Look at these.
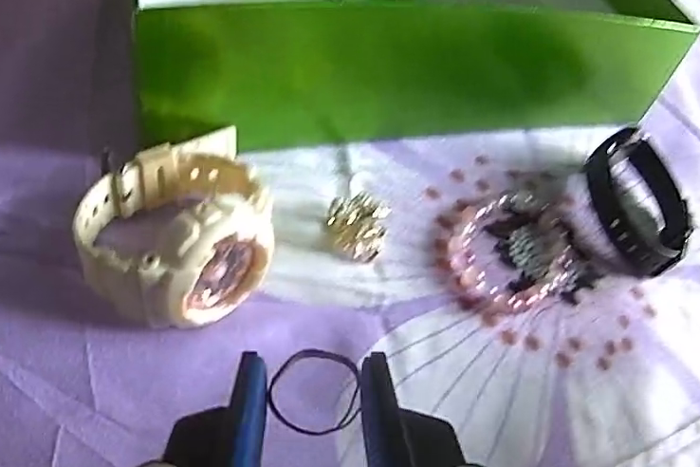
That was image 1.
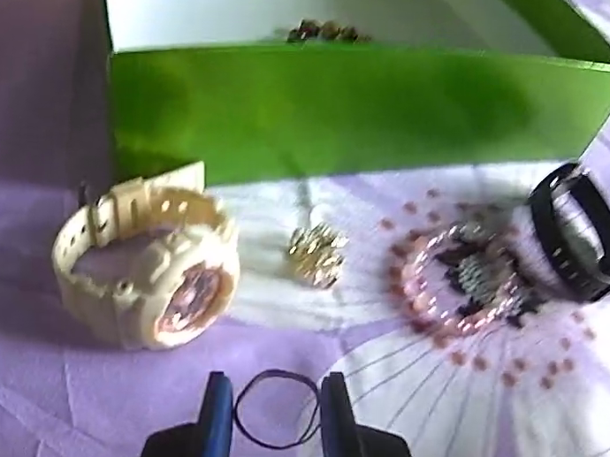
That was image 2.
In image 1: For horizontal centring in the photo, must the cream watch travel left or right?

right

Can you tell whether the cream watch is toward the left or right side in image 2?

left

